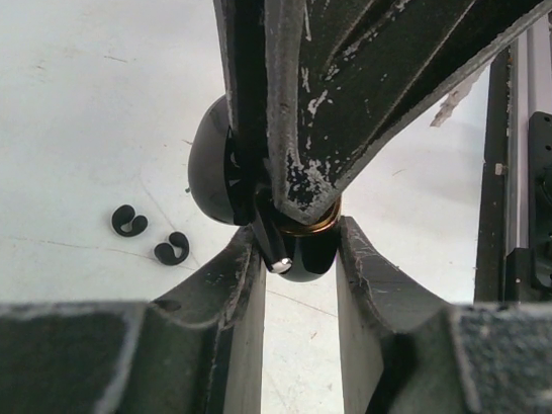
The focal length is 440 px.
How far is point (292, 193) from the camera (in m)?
0.097
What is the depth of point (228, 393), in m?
0.064
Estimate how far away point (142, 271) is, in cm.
32.7
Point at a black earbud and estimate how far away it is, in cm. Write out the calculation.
Position in the image: (126, 224)
Endpoints: (116, 210), (139, 233)
Size in pixels = √((139 - 116)² + (233 - 210)²) = 33 px
Actual size ≈ 2.6 cm
Distance from the camera = focal length · actual size / size in pixels = 440 · 2.6 / 33 = 34.7 cm
